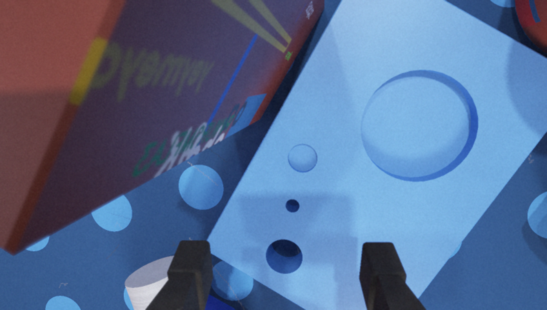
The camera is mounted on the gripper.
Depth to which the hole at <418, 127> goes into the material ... 0.3in
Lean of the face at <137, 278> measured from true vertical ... 0 degrees
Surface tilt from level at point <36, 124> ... 0 degrees
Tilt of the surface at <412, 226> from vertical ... 90 degrees
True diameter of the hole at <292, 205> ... 0.3in
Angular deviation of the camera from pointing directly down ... 14 degrees
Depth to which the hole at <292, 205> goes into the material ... 0.4in
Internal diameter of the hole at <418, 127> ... 2.0in
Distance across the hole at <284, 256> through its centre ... 0.7in
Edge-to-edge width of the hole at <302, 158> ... 0.5in
